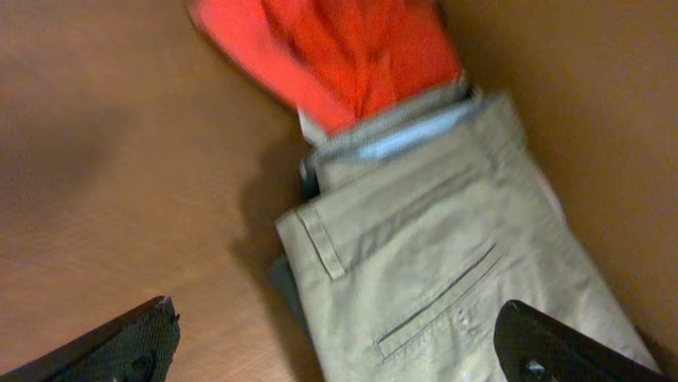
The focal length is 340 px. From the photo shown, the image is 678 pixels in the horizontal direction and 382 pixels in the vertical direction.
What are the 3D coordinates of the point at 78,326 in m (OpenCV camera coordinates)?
(-0.153, 0.081, 0.203)

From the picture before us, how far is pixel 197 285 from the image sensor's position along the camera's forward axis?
0.235m

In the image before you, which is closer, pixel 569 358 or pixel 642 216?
pixel 569 358

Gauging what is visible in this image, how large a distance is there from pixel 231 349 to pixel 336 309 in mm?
77

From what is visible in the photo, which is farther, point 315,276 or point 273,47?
point 273,47

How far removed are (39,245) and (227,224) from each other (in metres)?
0.111

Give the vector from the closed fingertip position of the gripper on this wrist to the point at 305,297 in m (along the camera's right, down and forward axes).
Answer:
(-0.020, 0.036, 0.130)

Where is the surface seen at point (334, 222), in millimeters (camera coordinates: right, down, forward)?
(-1, 23, 240)

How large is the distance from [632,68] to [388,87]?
0.198 metres

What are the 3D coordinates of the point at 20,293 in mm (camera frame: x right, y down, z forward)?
(-182, 60, 197)

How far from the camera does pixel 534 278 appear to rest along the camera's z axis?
301mm

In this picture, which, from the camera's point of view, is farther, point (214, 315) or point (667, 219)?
point (667, 219)

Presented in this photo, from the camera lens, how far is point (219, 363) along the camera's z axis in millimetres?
226

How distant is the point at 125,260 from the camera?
8.75 inches

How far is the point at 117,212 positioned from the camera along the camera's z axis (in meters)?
0.228

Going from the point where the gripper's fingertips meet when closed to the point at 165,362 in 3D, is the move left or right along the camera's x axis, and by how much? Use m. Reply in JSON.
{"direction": "left", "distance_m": 0.045}

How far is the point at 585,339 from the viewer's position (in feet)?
0.226

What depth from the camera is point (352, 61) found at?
0.989 feet

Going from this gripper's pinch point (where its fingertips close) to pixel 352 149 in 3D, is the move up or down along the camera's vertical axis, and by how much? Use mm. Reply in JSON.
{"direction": "up", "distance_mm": 67}

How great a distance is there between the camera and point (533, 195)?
33.3 cm

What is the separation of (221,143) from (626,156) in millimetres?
345

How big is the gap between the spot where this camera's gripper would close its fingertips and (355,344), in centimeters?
15.3

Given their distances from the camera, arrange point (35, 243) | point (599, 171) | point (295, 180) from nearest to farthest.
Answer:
point (35, 243), point (295, 180), point (599, 171)

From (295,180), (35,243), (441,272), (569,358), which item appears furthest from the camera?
(295,180)

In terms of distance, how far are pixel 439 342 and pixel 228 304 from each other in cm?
15.6

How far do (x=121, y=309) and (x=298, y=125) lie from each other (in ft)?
0.621

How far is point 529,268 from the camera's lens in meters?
0.303
